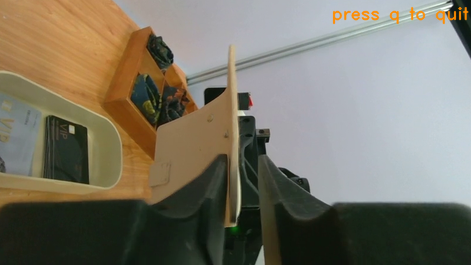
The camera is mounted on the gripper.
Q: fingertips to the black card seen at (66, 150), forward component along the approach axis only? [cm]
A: Approximately 9.5cm.
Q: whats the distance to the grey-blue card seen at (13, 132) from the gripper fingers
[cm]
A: It measures 26.1cm.
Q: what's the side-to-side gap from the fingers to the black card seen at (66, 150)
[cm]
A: About 22.5cm to the left, I think.
